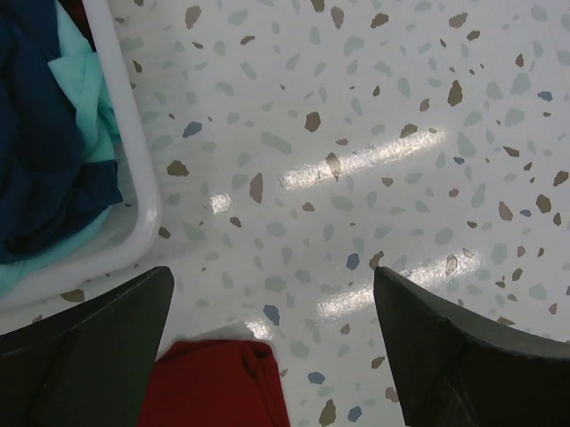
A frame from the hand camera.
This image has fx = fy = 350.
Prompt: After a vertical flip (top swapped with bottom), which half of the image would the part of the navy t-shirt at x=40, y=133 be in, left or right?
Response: Left.

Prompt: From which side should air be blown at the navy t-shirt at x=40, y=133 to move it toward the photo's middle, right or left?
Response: Left.

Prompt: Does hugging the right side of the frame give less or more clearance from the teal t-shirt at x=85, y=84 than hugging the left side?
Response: More.

